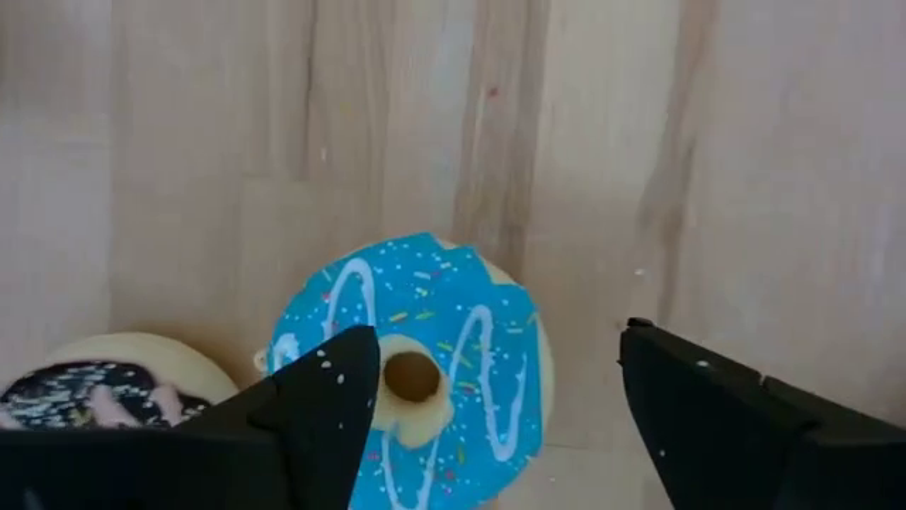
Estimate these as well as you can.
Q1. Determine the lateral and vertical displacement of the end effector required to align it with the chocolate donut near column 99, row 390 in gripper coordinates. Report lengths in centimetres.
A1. Left by 11.7 cm, down by 2.9 cm.

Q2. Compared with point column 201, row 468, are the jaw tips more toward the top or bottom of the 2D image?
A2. Top.

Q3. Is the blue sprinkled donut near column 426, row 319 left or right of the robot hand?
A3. Left.

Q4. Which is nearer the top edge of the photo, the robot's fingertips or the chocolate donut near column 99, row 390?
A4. The robot's fingertips.

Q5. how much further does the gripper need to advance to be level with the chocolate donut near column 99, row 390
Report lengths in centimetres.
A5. 1.6 cm.

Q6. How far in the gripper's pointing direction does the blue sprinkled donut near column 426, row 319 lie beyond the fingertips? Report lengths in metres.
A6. 0.009 m.

